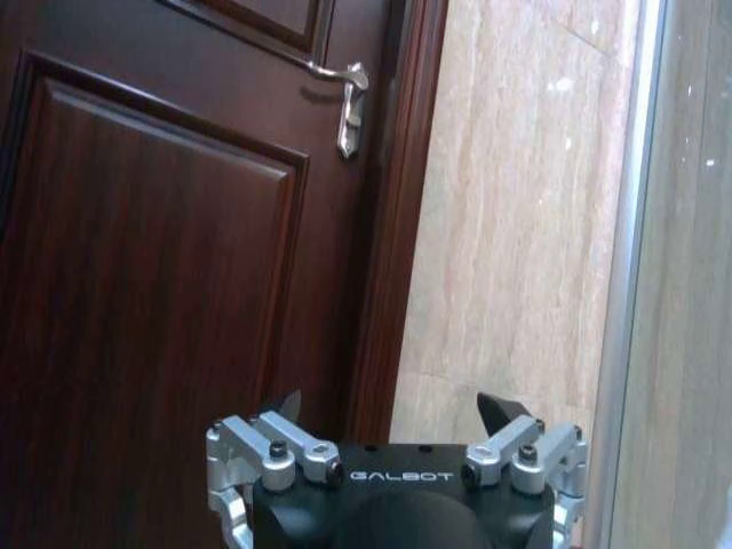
Depth to point (89, 313), please.
A: 39.7 inches
B: 24.0 inches
B

How far back from the lens is point (271, 178)?
A: 40.0 inches
B: 27.7 inches
C: 83.6 inches
D: 57.9 inches
B

Tell me how far into the scene point (70, 169) sits, measured from the camera.
A: 35.1 inches
B: 23.7 inches
C: 16.0 inches
B

